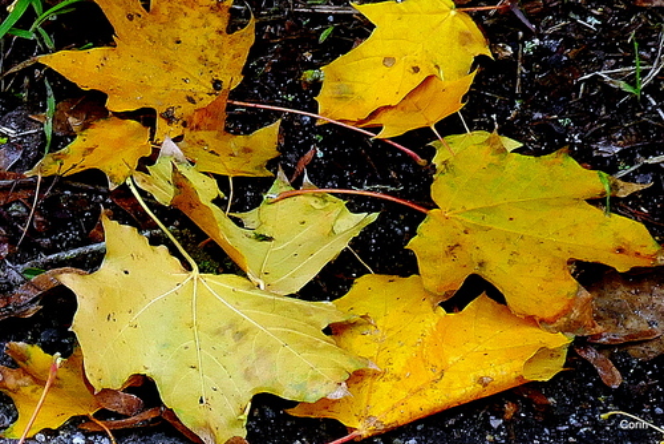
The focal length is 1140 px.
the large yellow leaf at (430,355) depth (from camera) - 45.9 centimetres
